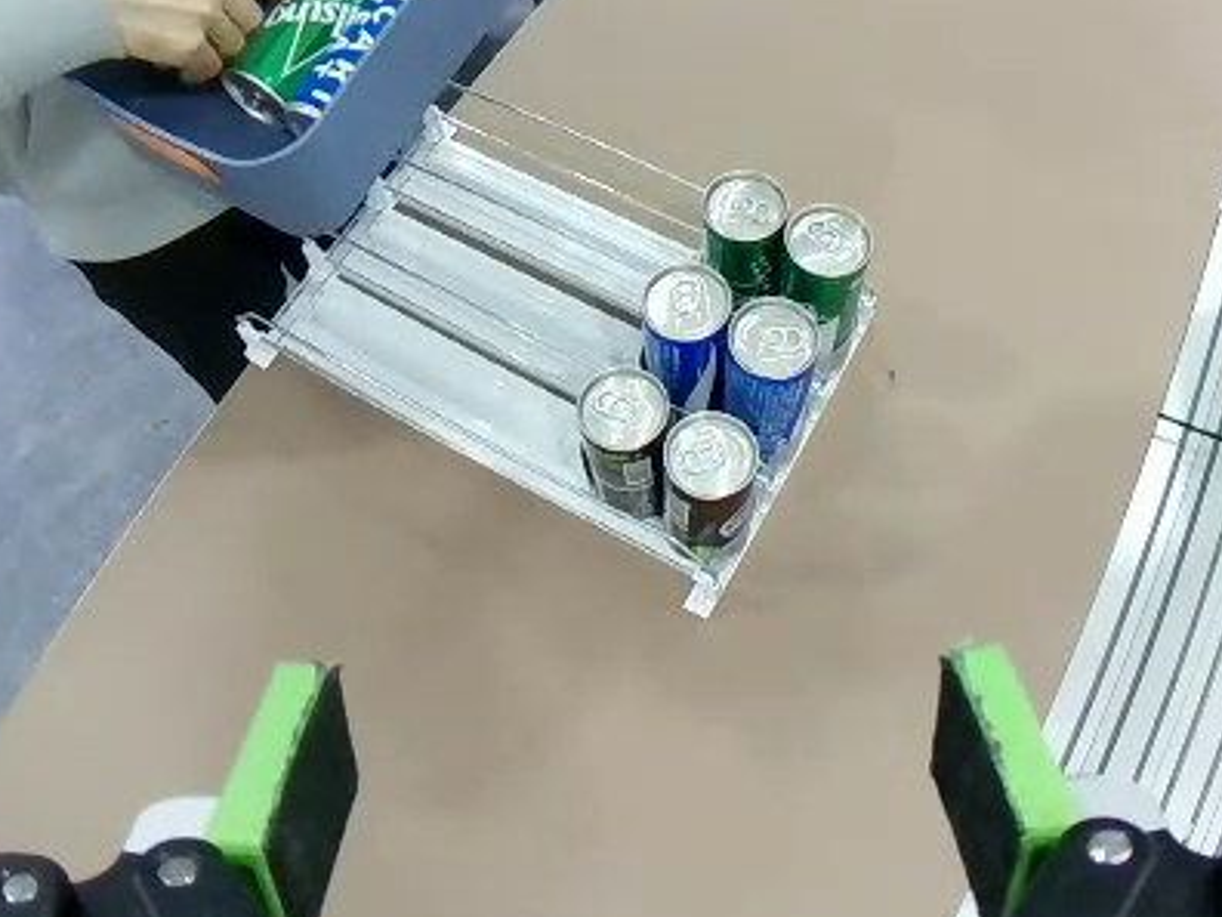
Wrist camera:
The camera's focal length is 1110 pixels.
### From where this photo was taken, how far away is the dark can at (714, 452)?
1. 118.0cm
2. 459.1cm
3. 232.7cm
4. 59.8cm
4.

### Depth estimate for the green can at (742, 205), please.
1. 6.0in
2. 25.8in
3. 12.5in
2.

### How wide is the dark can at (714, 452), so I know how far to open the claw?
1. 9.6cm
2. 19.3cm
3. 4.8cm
3.

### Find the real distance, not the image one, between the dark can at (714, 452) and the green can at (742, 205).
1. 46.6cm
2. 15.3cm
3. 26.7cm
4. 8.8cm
2.

